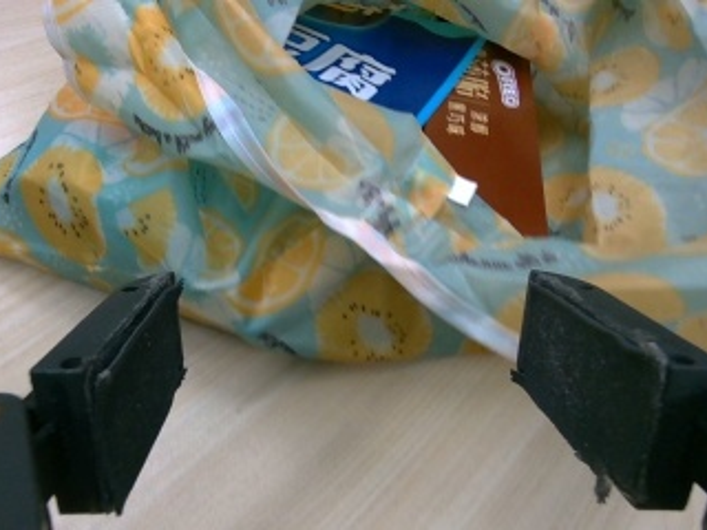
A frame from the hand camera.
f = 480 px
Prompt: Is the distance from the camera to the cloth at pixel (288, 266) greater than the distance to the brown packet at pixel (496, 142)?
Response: no

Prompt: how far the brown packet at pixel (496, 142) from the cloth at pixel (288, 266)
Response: 11.5 cm

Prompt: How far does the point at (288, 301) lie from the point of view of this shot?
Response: 17.0 cm

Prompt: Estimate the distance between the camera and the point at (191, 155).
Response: 14.4 cm

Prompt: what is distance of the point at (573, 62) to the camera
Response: 25.4 cm

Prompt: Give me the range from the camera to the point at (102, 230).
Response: 16.2 cm

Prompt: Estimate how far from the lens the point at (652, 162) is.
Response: 20.5 cm

